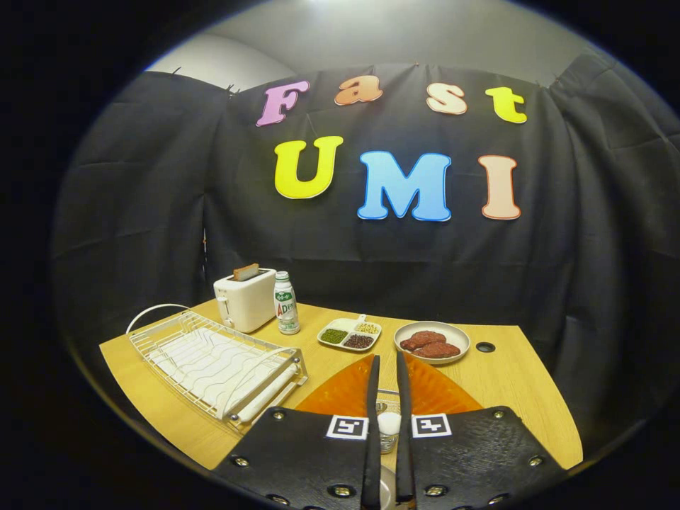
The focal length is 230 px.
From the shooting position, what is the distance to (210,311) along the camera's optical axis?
744 millimetres

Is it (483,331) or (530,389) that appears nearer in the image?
(530,389)

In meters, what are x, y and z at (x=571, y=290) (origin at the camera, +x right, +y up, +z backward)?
(0.838, -0.144, -0.525)

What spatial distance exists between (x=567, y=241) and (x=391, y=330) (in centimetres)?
76.5

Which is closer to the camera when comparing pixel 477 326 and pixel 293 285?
pixel 477 326

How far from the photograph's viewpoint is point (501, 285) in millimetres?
721

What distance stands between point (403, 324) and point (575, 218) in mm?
812

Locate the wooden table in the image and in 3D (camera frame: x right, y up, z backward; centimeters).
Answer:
(520, 383), at (35.4, -31.2, -29.7)

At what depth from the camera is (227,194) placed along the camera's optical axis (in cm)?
100.3

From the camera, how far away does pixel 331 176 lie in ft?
2.841

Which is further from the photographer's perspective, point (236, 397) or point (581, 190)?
point (581, 190)

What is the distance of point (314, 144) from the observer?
876 millimetres

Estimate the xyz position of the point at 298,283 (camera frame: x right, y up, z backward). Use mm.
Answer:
(-175, -133, -948)

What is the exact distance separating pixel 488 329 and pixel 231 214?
1.166 metres

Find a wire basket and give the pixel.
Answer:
[387,403]

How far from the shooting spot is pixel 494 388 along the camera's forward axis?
310 mm

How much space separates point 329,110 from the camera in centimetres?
84.8

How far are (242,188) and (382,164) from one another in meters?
0.639

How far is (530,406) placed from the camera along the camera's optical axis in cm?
22.0
